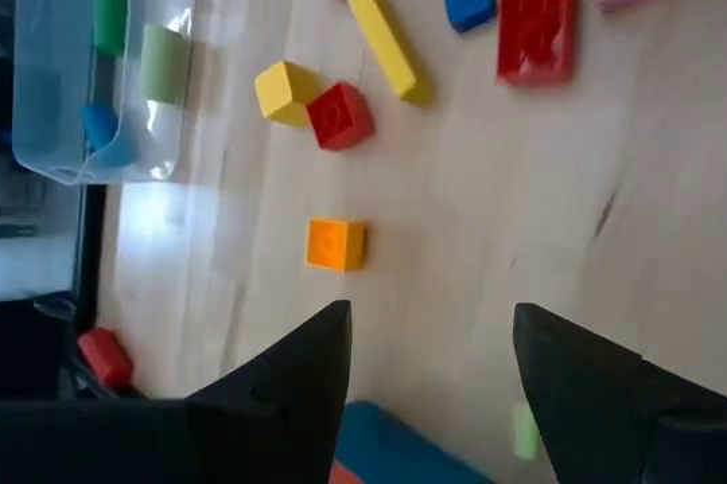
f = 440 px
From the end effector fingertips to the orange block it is 6.8 inches.
